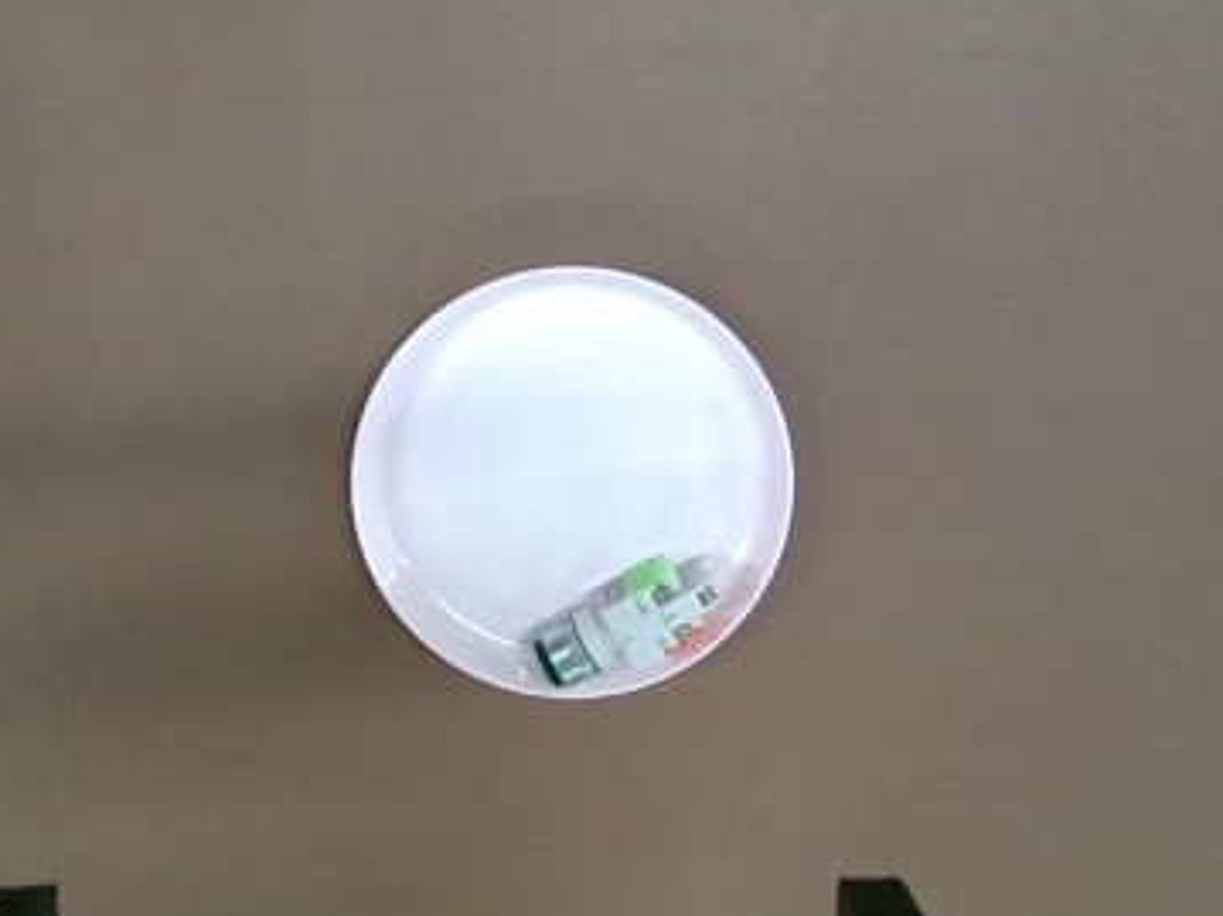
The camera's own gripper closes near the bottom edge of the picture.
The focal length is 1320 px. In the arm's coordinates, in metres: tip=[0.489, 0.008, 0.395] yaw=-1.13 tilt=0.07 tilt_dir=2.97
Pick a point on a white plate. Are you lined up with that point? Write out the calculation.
White plate: at (533, 423)
Spot straight below the gripper: (537, 407)
Offset right in the picture ≈ -0.002 m
Offset up in the picture ≈ -0.007 m
Picture right, in the arm's axes = (cos(yaw), sin(yaw)) = (cos(-1.13), sin(-1.13)) = (0.427, -0.904)
Picture up, in the arm's axes = (-sin(yaw), cos(yaw)) = (0.904, 0.427)
Move = offset right · picture right + offset up · picture up = -0.002 · (0.427, -0.904) + (-0.007) · (0.904, 0.427) = (-0.007, -0.001) m
Goal = tip + move = (0.489, 0.008) + (-0.007, -0.001) = (0.482, 0.007) m
Length of the move = √((-0.007)² + (-0.001)²) = 0.007 m
Lined up (within 0.02 m)? 0.007 < 0.02, so yes
